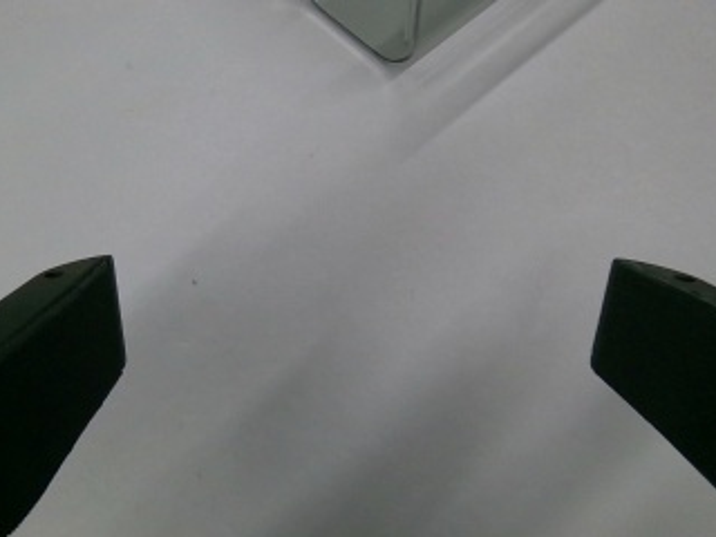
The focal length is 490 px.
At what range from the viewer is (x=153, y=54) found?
17.2cm

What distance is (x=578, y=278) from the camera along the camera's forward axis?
0.140m

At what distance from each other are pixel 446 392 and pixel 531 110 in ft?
0.307

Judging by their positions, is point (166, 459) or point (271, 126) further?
point (271, 126)

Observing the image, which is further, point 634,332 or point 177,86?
point 177,86

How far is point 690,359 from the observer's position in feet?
0.252

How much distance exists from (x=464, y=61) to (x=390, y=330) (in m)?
0.096

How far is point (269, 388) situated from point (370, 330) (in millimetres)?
32

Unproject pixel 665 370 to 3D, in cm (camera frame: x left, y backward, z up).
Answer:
(-4.9, -8.2, -1.6)

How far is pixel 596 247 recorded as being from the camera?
0.469ft

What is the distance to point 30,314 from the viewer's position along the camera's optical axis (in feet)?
0.209

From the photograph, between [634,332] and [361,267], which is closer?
[634,332]

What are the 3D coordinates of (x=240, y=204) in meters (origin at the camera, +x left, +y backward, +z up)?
(0.037, -0.150, 0.020)

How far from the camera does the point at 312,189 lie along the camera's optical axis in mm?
152

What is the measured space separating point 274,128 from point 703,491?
0.154m

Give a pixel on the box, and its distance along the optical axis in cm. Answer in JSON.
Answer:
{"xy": [385, 23], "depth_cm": 16.5}

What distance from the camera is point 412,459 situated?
125 mm

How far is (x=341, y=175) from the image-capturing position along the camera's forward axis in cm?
15.3
